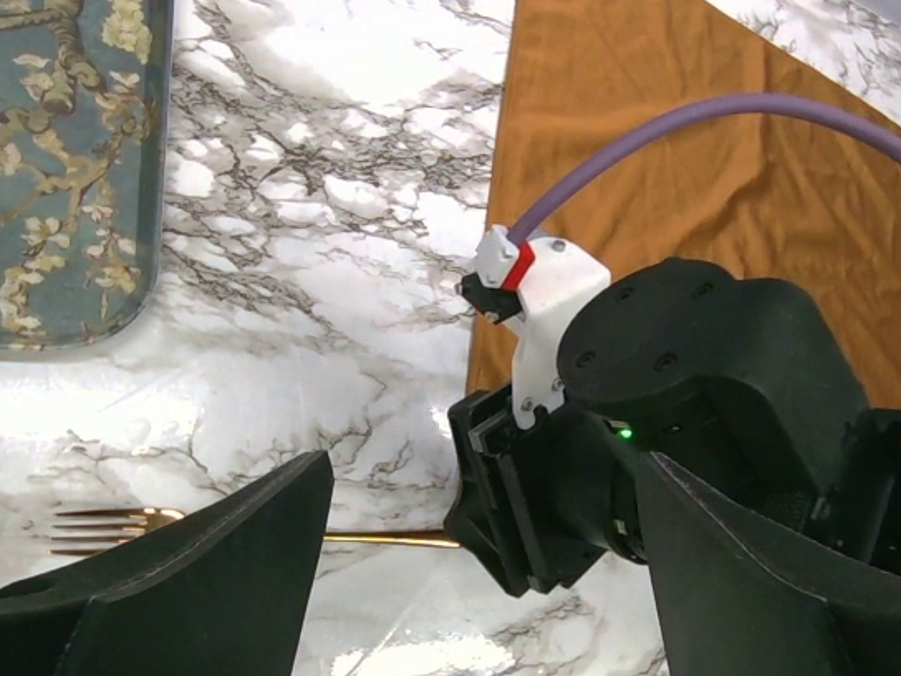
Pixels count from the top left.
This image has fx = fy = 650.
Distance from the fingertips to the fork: 25.1 cm.
